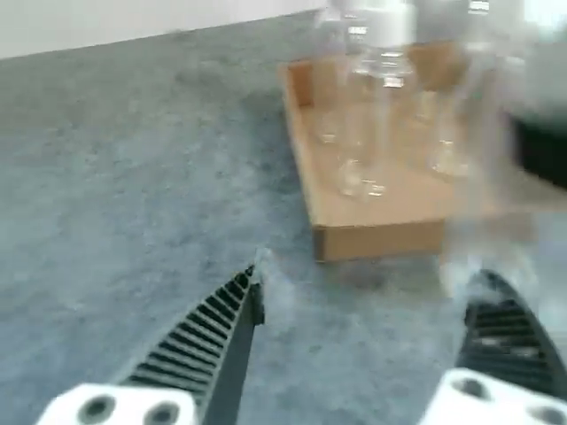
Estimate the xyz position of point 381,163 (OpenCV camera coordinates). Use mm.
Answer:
(72, -35, 290)

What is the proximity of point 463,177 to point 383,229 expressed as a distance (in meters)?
0.098

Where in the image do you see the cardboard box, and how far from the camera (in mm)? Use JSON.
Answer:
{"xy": [381, 234], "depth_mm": 223}

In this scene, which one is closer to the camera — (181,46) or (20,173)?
(20,173)

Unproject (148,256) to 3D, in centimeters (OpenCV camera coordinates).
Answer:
(-8.7, 2.9, 25.9)

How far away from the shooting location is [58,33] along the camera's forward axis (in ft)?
1.304

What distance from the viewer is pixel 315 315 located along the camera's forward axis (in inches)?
9.06

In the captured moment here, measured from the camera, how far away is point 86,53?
0.395 meters

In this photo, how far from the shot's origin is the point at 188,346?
9.4 centimetres

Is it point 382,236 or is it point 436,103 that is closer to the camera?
point 382,236

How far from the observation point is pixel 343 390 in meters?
0.207

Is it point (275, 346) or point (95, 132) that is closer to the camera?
point (275, 346)

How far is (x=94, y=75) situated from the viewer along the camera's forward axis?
1.223 ft

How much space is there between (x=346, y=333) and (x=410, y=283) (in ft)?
0.162

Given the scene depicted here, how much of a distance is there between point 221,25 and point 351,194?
248 mm

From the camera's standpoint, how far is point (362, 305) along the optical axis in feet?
0.761

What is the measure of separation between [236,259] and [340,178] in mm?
94

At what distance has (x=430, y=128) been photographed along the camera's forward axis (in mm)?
306
